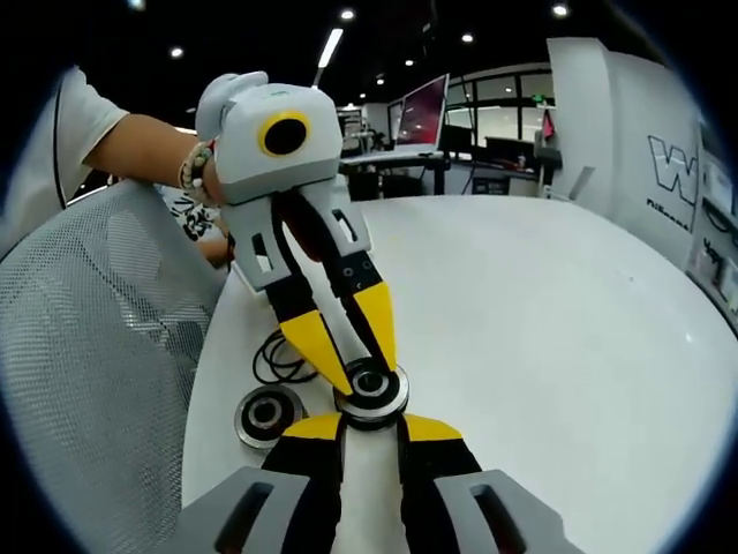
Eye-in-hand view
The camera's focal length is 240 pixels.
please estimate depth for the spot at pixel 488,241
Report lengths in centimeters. 30.5 centimeters
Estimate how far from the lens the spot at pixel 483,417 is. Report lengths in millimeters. 116 millimeters
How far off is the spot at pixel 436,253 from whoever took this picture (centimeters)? 28.1 centimeters
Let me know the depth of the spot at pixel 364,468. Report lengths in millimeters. 99 millimeters
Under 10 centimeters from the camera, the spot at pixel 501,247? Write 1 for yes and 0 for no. 0
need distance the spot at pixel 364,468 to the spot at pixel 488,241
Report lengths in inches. 12.0 inches
